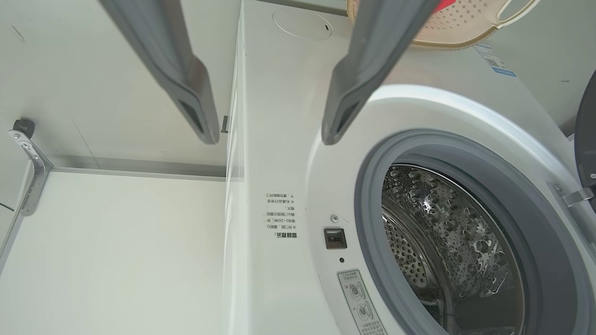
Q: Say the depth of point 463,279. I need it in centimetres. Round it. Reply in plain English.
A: Approximately 60 centimeters.
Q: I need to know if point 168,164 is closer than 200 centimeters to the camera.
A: yes
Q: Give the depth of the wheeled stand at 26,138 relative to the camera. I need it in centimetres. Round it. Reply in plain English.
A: Close to 65 centimeters.
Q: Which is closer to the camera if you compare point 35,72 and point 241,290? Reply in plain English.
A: Point 241,290 is nearer the lens.
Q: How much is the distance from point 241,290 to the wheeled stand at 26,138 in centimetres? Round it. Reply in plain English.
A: That's roughly 83 centimeters.
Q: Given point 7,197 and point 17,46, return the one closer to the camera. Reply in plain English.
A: Point 17,46 is in front.
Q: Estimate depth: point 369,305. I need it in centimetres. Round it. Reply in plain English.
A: Its depth is about 24 centimeters.
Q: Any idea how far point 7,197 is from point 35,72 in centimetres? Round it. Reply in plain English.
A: Around 84 centimeters.
